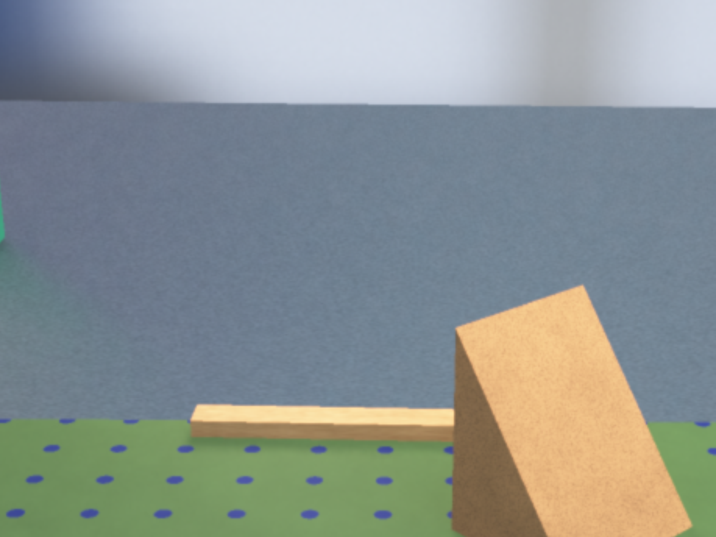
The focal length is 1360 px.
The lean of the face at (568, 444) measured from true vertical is 36 deg.
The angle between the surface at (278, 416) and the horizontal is 2 deg.
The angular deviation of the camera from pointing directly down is 71 deg.
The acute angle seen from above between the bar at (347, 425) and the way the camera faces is 86 deg.
